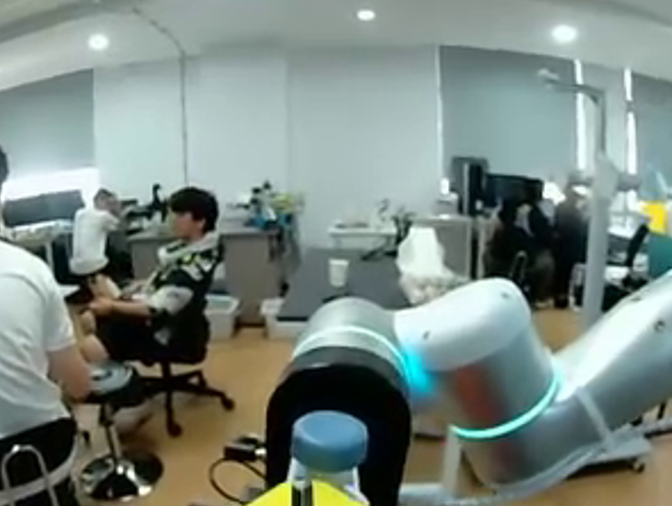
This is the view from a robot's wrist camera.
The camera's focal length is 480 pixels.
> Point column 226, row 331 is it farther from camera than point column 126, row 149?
no
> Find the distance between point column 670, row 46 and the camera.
Its depth is about 11.3 ft.
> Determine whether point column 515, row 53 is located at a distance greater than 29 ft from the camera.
no
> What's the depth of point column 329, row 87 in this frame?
Somewhere near 15.6 ft.
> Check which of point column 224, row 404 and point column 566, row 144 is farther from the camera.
It's point column 566, row 144.
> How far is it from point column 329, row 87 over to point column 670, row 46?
That's roughly 11.4 ft.
